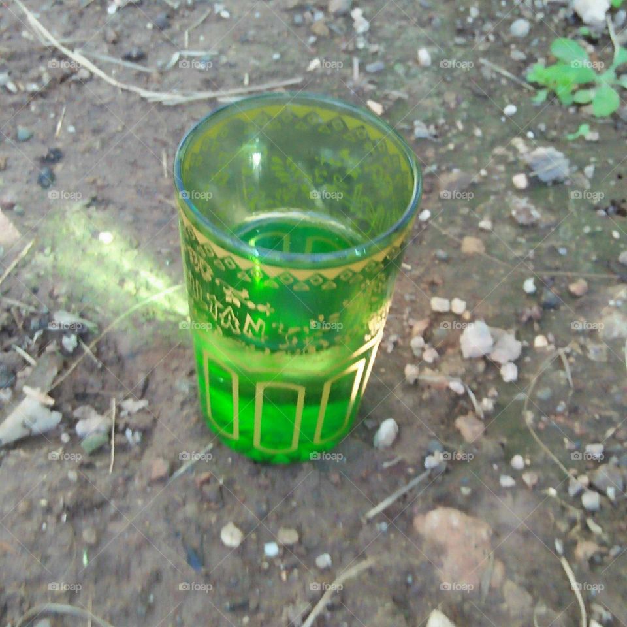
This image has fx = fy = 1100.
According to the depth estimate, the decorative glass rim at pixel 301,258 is 24 cm from the camera.
